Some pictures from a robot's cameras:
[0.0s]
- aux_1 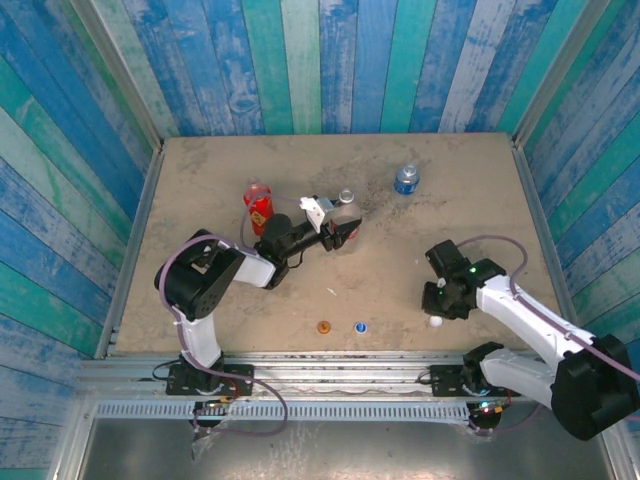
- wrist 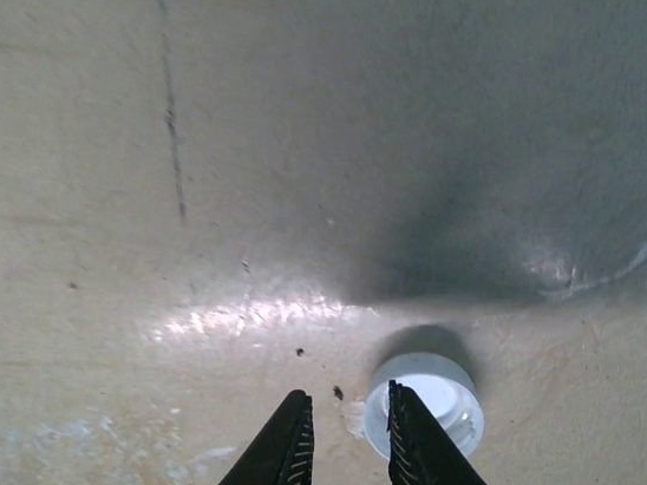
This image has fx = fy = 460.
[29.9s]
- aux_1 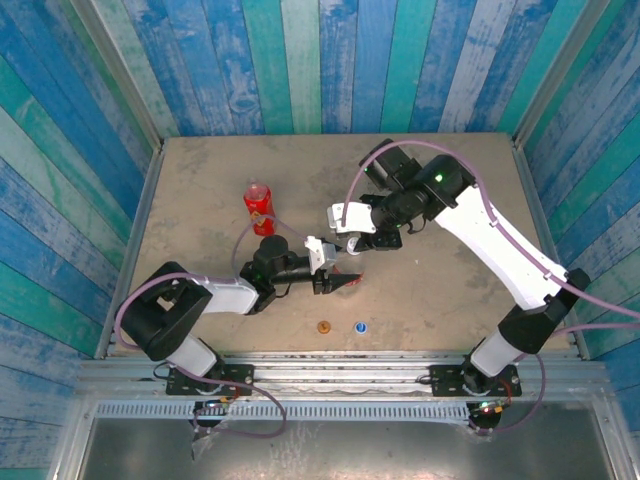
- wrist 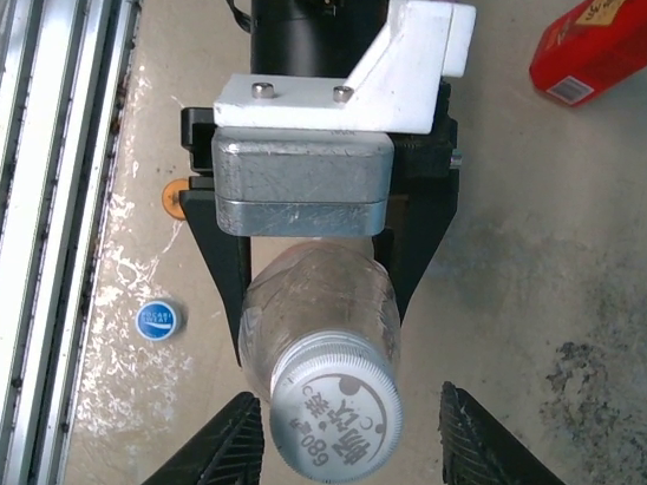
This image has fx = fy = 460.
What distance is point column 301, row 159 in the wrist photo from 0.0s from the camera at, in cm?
11.2
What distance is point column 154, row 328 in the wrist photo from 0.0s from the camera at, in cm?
13.6
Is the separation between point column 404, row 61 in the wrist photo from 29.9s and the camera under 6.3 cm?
no
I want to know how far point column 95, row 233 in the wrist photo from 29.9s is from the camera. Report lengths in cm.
35.1
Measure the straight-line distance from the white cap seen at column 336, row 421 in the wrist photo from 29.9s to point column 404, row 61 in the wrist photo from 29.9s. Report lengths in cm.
9.1
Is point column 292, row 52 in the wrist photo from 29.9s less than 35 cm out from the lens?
yes
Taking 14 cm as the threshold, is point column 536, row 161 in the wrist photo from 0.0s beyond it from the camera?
no
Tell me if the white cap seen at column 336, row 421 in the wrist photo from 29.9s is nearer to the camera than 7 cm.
no
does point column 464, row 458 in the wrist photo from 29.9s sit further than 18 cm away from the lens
no
